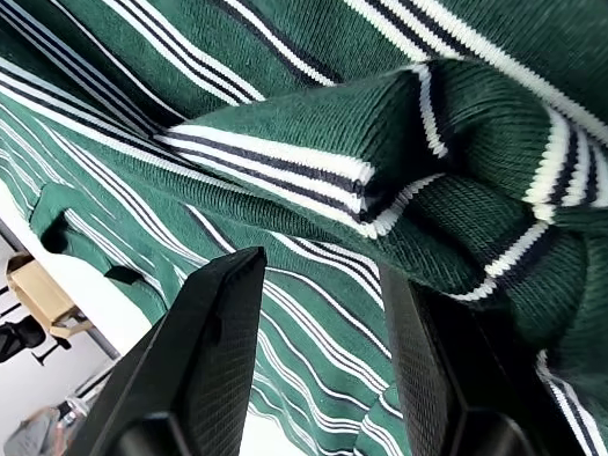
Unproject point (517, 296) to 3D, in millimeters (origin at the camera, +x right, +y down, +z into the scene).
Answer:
(36, 12, 60)

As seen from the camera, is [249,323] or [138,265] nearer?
[249,323]

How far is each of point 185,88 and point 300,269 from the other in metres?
0.080

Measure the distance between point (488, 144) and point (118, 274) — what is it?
286 mm

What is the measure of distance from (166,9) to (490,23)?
0.088m

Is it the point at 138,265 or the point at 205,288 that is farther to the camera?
the point at 138,265

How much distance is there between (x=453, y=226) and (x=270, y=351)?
167mm

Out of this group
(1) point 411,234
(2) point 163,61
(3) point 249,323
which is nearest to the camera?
(1) point 411,234

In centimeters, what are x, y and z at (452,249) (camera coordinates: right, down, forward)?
(2.6, 0.4, 6.1)

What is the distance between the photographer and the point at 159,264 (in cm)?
23.4

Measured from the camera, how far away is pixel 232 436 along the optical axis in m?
0.070

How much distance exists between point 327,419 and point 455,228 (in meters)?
0.183

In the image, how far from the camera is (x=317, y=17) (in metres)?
0.083

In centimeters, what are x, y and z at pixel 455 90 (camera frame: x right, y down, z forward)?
(2.6, -2.3, 6.0)

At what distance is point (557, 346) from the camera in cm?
6.0

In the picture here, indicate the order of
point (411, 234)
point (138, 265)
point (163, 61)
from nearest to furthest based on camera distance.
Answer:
point (411, 234) → point (163, 61) → point (138, 265)

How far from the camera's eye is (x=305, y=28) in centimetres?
8.6

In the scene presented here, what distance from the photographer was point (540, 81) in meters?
0.069

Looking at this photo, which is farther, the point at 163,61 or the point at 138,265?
the point at 138,265

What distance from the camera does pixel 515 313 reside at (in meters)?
0.061

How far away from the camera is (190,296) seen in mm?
69

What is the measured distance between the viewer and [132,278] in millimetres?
274

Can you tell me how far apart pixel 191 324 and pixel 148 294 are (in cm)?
24.6
